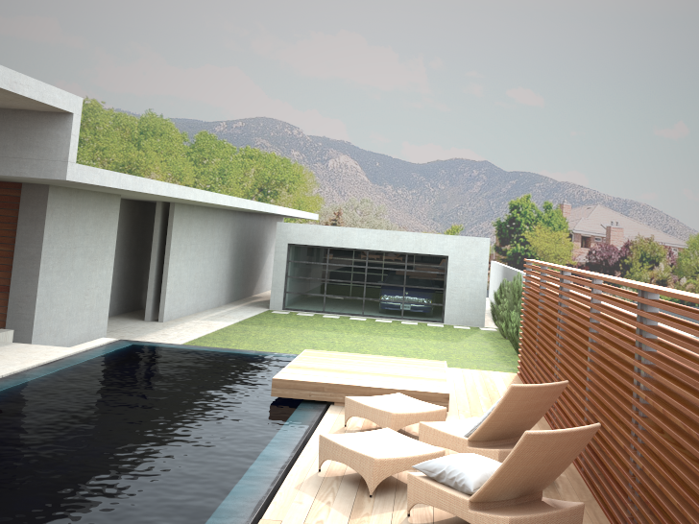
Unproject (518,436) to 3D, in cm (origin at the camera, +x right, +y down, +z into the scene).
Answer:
(149, 152, 767)

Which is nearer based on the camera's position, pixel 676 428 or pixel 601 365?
pixel 676 428

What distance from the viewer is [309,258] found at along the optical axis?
89.9 ft

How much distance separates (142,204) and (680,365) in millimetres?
20080

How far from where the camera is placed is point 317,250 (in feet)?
89.8

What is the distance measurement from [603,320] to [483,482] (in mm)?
1856

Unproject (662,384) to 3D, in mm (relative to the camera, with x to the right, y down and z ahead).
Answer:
(1984, 771, 5421)

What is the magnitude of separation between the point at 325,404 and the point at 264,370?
7.03ft

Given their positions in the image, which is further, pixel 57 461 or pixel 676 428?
pixel 57 461

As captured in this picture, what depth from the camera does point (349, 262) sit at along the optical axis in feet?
89.5

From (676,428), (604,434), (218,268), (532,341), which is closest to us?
(676,428)

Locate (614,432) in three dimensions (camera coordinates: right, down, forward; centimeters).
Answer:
(196, 125, 639)

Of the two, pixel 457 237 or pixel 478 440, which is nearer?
pixel 478 440

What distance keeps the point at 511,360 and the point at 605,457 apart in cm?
1276

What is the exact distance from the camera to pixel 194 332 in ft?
65.8

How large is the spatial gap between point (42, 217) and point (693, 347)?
1227cm

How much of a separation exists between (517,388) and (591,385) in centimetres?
84

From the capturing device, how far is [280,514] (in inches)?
238

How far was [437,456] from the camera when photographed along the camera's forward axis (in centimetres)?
688

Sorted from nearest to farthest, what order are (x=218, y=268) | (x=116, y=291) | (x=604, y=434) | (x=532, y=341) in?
(x=604, y=434), (x=532, y=341), (x=116, y=291), (x=218, y=268)

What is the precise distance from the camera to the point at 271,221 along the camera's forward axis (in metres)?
34.3

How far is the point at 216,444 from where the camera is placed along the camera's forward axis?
780 cm

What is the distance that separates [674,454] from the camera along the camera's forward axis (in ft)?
15.8
